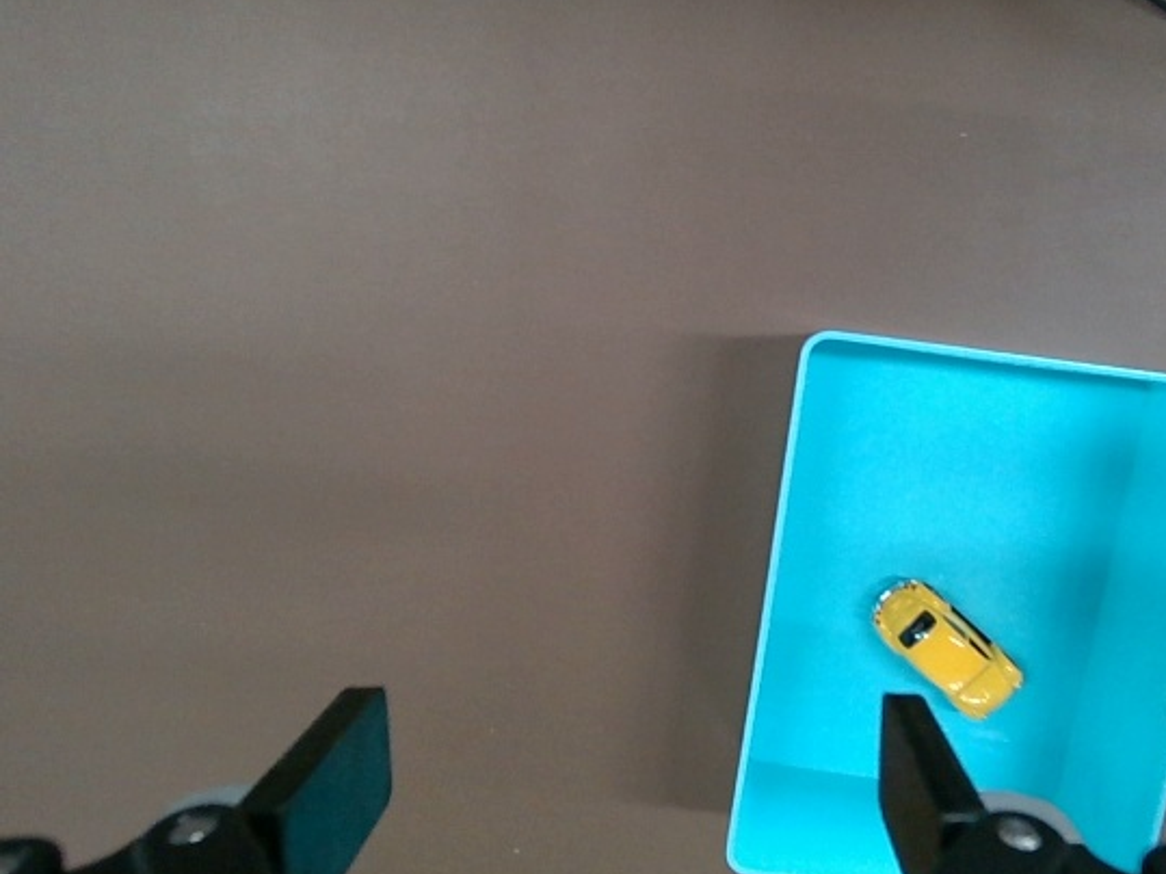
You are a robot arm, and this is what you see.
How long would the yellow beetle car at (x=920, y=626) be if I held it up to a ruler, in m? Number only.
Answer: 0.102
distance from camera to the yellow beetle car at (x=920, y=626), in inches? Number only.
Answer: 20.6
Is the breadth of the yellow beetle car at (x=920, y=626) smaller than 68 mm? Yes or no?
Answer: yes
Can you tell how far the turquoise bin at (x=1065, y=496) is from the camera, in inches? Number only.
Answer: 21.1
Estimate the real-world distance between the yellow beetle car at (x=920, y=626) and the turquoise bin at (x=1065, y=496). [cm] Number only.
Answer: 12.6
